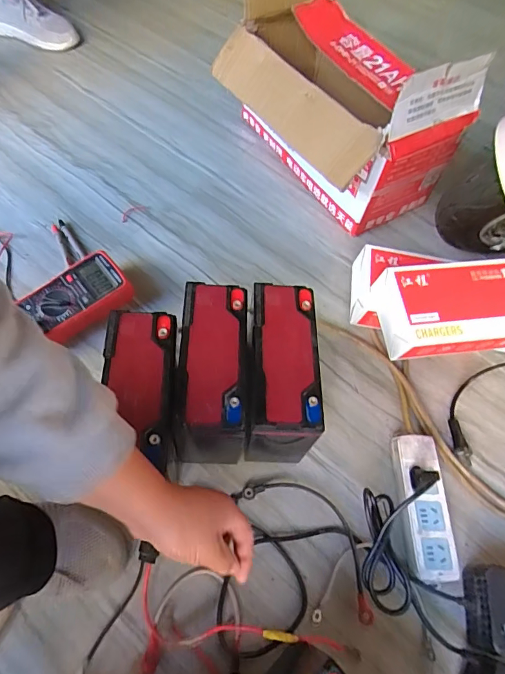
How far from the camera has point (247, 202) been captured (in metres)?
0.80

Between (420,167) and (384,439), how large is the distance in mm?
437

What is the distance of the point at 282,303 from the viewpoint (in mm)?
515

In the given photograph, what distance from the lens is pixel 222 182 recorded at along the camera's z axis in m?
0.81

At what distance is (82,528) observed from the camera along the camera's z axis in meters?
0.52

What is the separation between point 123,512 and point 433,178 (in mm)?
733

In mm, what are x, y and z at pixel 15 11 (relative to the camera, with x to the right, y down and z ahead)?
(-497, -683, 879)

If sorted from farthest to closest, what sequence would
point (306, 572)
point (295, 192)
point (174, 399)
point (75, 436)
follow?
point (295, 192)
point (306, 572)
point (174, 399)
point (75, 436)

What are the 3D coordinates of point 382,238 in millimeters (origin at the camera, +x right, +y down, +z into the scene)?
(238, -181, 800)

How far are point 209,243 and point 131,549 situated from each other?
1.550 ft

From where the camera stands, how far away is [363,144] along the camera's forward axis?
2.166 feet

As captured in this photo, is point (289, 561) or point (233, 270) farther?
point (233, 270)

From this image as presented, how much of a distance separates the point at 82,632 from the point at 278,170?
2.564 ft

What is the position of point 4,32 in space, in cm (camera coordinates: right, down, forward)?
(-54.3, -66.7, 91.9)

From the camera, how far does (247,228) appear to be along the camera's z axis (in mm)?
761

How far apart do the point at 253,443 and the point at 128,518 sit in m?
0.25

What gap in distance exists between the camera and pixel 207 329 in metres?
0.49

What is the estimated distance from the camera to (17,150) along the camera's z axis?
80.7 cm

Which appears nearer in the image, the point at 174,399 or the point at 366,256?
the point at 174,399

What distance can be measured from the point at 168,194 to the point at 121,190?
0.09 meters

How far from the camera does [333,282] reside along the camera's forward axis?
2.438 ft

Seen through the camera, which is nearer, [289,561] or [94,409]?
[94,409]

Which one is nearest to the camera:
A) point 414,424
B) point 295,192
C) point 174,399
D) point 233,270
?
point 174,399
